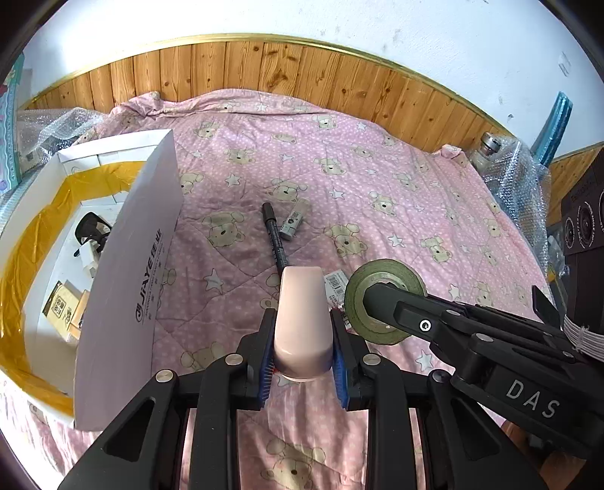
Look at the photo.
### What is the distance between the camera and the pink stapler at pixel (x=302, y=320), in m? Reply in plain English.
In this image, the depth of the pink stapler at pixel (x=302, y=320) is roughly 0.09m.

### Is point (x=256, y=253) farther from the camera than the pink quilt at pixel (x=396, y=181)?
No

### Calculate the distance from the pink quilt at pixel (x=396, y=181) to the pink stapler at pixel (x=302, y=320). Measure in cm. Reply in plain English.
The vector from the pink quilt at pixel (x=396, y=181) to the pink stapler at pixel (x=302, y=320) has a length of 45cm.

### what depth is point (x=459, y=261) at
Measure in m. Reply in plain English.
Measured from the camera, point (x=459, y=261) is 0.35m away.

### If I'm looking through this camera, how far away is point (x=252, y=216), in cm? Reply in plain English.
Looking through the camera, point (x=252, y=216) is about 32cm away.

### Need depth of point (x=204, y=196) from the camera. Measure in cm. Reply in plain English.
Along the camera's viewing axis, point (x=204, y=196) is 33cm out.

